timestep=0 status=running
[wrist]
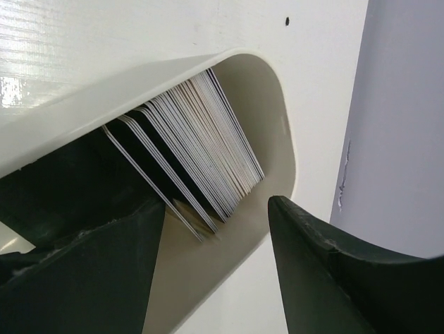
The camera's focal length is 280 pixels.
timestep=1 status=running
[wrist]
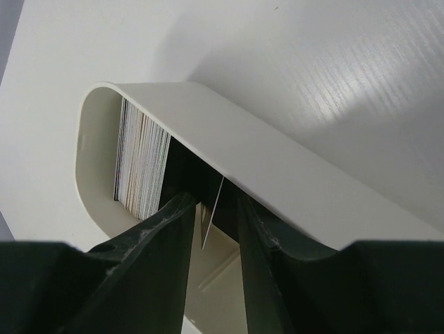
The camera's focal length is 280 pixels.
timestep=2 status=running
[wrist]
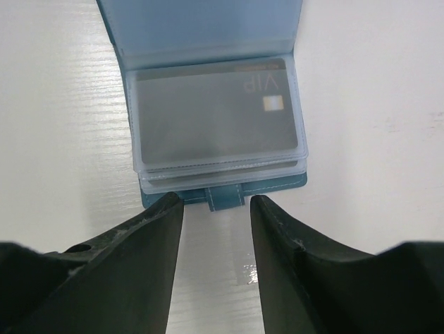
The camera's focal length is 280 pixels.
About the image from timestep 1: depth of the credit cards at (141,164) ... 0.180 m
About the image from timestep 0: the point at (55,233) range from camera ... 0.152 m
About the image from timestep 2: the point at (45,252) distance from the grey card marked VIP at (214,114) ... 0.141 m
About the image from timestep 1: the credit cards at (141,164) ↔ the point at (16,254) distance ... 0.152 m
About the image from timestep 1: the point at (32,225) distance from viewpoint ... 0.446 m
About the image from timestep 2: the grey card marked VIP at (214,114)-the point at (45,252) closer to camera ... The grey card marked VIP at (214,114)
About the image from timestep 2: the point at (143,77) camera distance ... 0.149 m
